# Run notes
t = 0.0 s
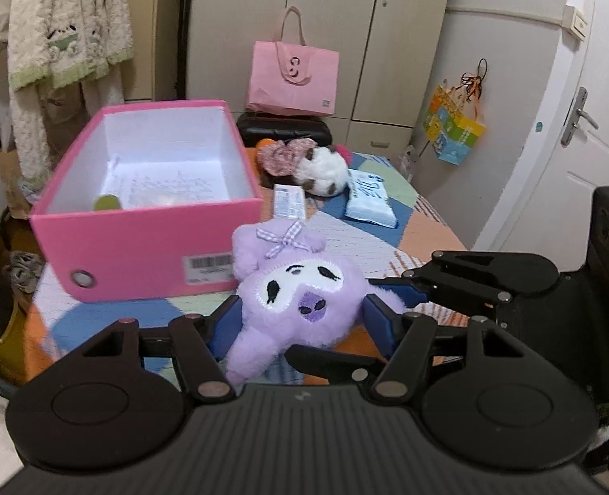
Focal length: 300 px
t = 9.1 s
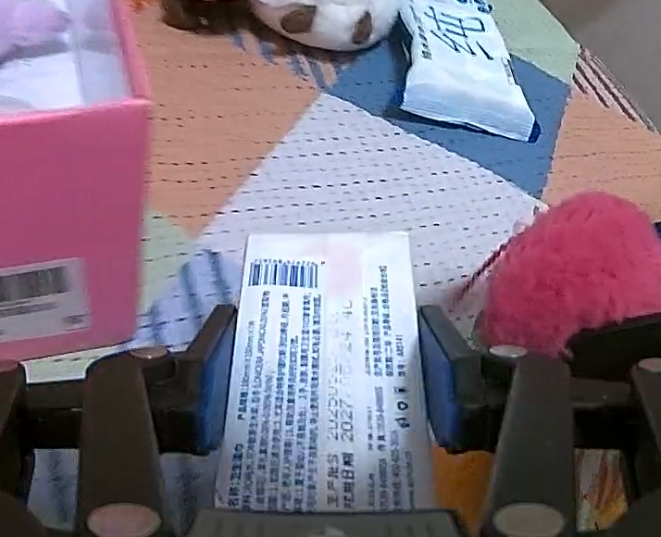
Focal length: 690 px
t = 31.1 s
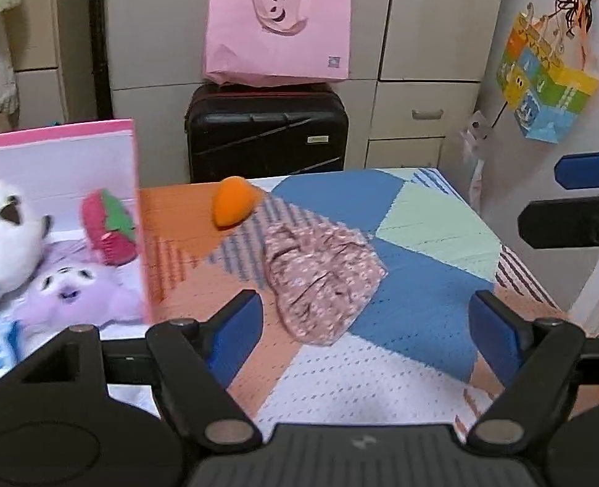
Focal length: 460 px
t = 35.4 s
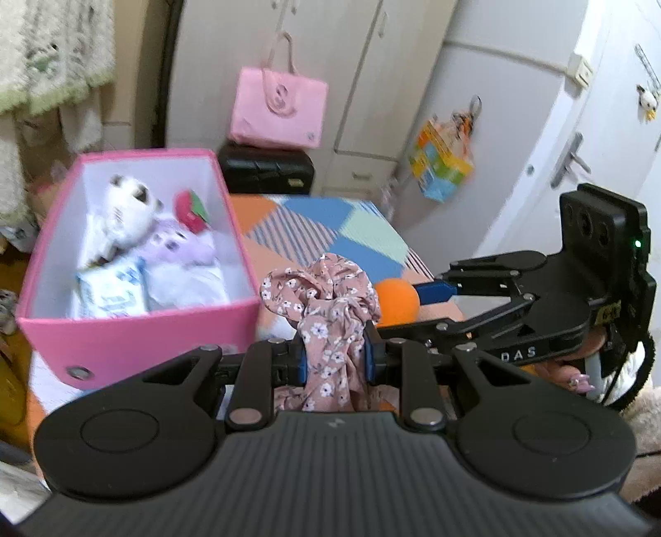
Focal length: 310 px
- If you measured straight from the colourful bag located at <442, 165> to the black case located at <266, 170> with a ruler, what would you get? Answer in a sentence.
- The distance of the colourful bag located at <442, 165> from the black case located at <266, 170> is about 588mm.
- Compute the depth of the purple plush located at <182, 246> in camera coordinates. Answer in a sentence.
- The purple plush located at <182, 246> appears at a camera distance of 337mm.
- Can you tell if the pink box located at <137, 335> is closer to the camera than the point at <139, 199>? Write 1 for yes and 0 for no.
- 1
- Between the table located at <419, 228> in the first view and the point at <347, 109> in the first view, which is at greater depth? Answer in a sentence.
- Of the table located at <419, 228> in the first view and the point at <347, 109> in the first view, the one with the larger depth is the point at <347, 109> in the first view.
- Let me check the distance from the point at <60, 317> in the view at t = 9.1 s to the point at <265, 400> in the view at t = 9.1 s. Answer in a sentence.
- Between the point at <60, 317> in the view at t = 9.1 s and the point at <265, 400> in the view at t = 9.1 s, the distance is 97mm.
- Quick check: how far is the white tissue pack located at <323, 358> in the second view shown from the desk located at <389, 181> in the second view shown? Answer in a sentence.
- The estimated distance from the desk located at <389, 181> in the second view shown to the white tissue pack located at <323, 358> in the second view shown is 182mm.
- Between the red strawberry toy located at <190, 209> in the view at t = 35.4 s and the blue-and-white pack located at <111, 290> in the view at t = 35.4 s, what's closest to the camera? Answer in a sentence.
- Looking at the red strawberry toy located at <190, 209> in the view at t = 35.4 s and the blue-and-white pack located at <111, 290> in the view at t = 35.4 s, what sits nearer the lens is the blue-and-white pack.
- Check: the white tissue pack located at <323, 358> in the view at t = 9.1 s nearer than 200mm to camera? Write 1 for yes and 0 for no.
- 1
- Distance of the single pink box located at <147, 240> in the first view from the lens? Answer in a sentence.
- Seen from the camera, the single pink box located at <147, 240> in the first view lies at a depth of 217mm.
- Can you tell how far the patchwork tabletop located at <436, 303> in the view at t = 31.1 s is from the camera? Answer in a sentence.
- Judging by eye, the patchwork tabletop located at <436, 303> in the view at t = 31.1 s is 370mm from the camera.
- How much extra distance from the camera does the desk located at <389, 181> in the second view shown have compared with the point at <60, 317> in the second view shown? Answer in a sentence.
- Along the depth axis, the desk located at <389, 181> in the second view shown lies beyond the point at <60, 317> in the second view shown by 111mm.
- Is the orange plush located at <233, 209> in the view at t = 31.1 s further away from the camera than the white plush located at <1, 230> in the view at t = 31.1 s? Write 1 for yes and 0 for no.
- 1
